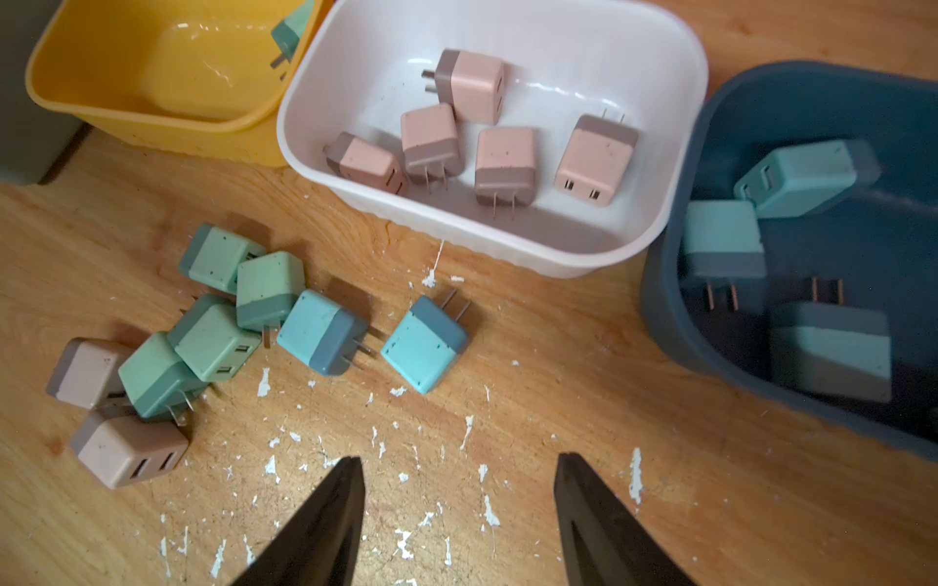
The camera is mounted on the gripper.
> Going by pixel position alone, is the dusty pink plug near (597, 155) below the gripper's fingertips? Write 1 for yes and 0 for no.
0
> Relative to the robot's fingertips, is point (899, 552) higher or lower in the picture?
lower
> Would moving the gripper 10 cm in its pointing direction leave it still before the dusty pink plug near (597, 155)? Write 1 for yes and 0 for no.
1
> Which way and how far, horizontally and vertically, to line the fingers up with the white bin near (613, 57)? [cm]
10.3 right, 11.7 up
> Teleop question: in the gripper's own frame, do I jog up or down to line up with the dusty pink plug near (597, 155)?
up
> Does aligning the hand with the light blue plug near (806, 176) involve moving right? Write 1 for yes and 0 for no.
1
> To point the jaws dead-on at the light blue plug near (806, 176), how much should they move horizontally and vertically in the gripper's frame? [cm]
18.8 right, 5.8 up
